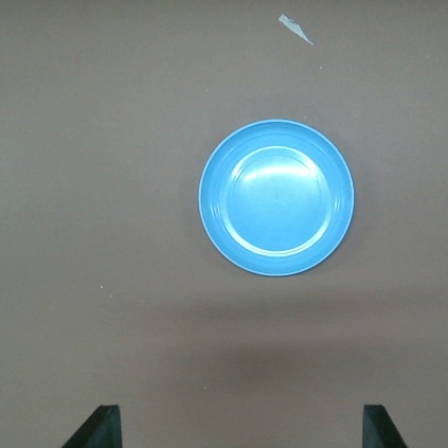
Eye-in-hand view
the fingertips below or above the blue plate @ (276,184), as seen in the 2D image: below
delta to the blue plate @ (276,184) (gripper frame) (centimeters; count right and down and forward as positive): (+2.0, -12.5, +38.4)
